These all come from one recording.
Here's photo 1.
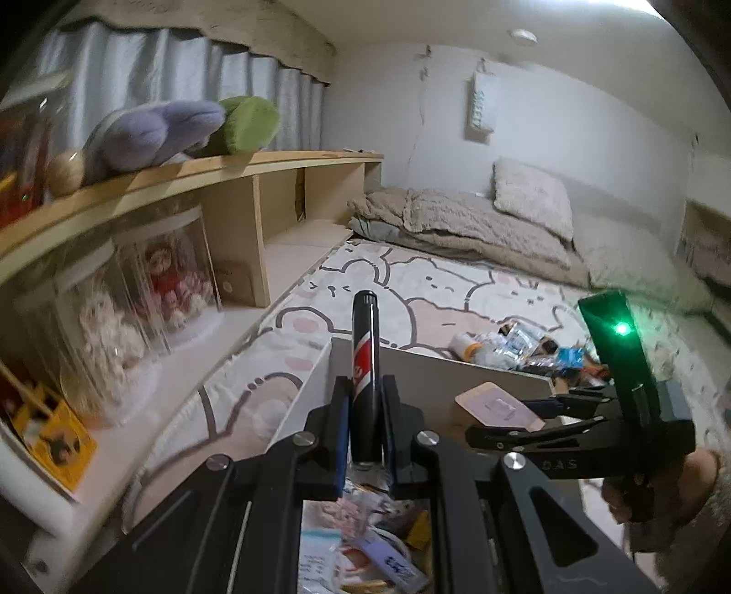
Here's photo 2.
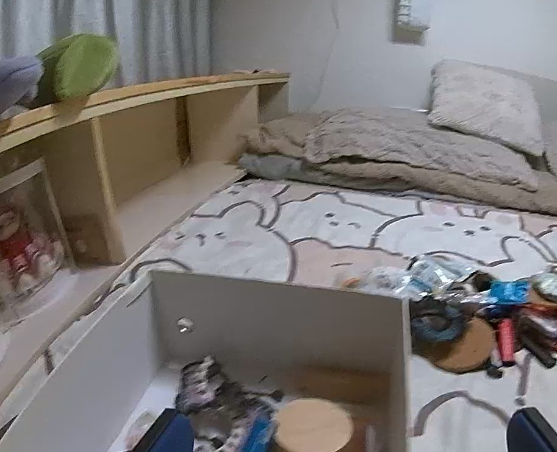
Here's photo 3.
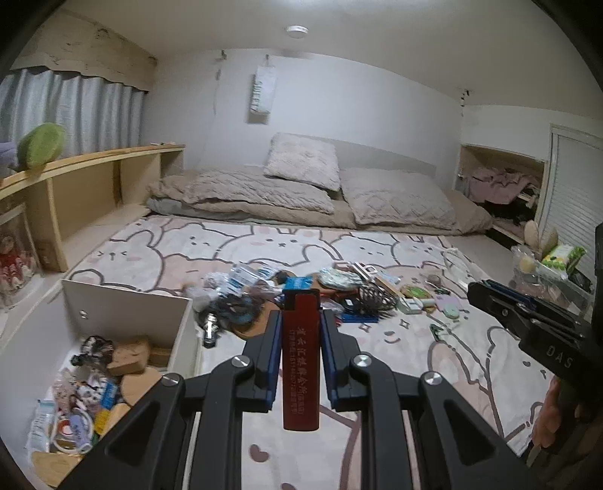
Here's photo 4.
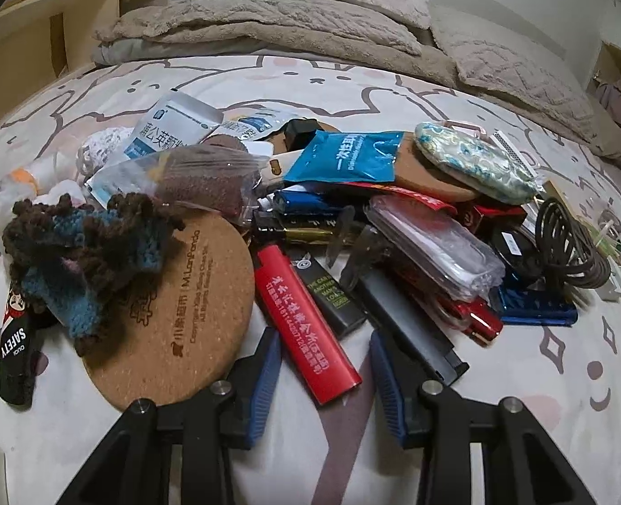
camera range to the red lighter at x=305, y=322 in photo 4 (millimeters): 109
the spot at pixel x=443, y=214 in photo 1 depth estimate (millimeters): 894
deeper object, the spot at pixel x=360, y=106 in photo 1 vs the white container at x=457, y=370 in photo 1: spot at pixel x=360, y=106 in photo 1
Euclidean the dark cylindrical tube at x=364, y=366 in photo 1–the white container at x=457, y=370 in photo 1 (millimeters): 210
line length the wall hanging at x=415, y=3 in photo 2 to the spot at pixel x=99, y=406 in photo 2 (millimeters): 1360
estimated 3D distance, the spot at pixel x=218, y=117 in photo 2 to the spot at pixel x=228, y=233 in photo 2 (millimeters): 573
